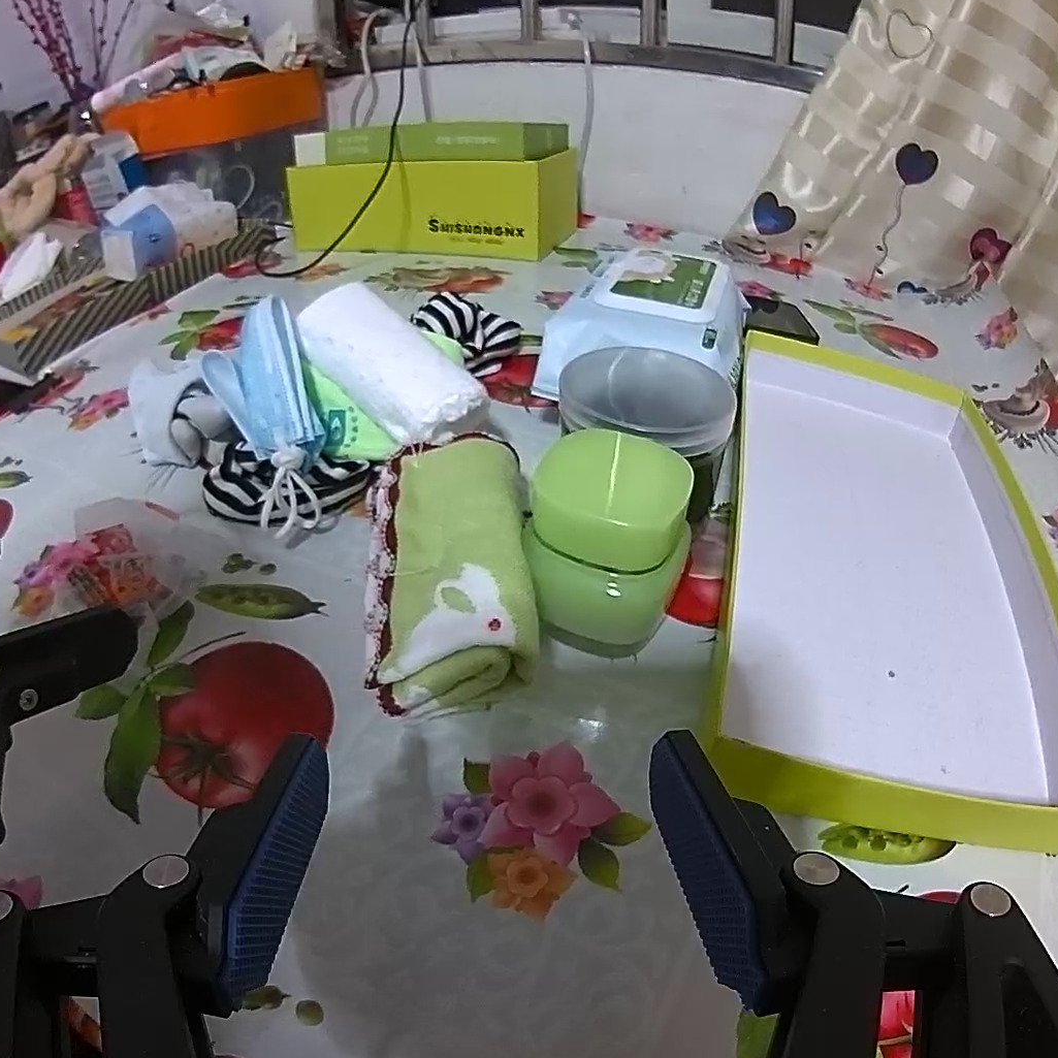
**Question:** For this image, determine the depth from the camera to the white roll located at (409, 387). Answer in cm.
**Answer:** 25.6 centimetres.

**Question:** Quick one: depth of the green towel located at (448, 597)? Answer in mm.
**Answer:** 185 millimetres.

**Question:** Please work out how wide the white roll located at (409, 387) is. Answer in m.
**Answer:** 0.042 metres.

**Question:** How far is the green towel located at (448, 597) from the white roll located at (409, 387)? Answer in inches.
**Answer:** 4.4 inches.

